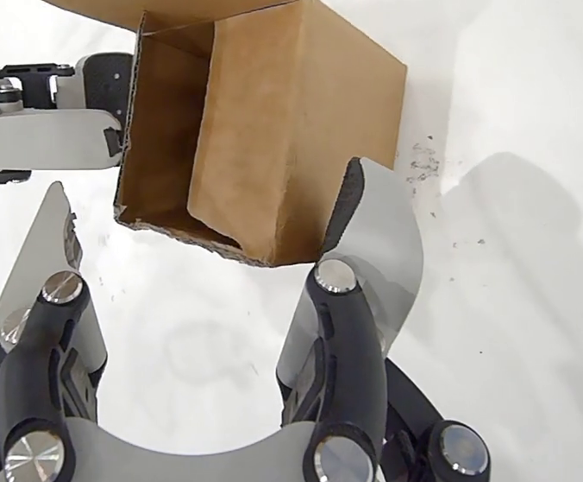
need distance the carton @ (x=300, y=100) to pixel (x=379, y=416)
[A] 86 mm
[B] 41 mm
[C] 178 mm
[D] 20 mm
[A] 86 mm

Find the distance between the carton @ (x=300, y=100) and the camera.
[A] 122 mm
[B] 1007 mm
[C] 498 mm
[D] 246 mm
[A] 122 mm

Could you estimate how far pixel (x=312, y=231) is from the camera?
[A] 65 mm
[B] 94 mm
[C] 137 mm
[C] 137 mm

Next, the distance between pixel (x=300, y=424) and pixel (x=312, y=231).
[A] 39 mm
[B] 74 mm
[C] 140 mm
[B] 74 mm

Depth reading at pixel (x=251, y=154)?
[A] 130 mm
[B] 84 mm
[A] 130 mm

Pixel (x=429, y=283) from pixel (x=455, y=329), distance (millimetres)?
19 mm

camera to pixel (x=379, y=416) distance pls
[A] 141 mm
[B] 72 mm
[B] 72 mm

